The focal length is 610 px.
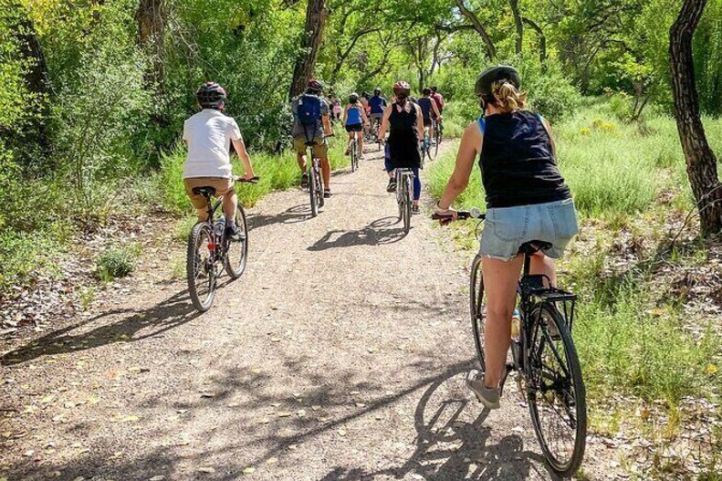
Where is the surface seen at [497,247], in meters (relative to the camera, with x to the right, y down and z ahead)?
(0.75, 0.04, 3.34)

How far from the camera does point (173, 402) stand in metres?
4.45

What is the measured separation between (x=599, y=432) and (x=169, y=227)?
7752 mm

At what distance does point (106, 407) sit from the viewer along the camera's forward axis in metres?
4.40

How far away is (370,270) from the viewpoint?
7643mm

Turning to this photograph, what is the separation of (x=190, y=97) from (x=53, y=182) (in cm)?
606

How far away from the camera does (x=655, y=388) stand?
13.6ft

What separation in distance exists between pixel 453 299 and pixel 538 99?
15199 millimetres

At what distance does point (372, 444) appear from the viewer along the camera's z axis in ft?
12.6

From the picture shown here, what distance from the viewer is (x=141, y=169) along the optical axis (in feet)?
38.7

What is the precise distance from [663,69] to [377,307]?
564 inches

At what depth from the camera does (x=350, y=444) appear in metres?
3.84

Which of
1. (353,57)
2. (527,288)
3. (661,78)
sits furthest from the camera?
(353,57)

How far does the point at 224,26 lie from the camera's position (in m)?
16.1

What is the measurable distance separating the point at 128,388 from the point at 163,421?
2.28 feet

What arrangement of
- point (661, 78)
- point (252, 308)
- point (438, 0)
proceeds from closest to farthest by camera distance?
point (252, 308) → point (661, 78) → point (438, 0)

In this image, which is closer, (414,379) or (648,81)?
(414,379)

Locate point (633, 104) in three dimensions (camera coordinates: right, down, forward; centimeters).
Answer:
(1182, -589, 2622)

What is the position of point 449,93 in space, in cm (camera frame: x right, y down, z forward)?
(733, -1217, 5011)

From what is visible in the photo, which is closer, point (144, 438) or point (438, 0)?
point (144, 438)

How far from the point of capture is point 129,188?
34.7 ft

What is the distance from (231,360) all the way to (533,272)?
278 centimetres

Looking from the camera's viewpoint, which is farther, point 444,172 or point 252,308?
point 444,172
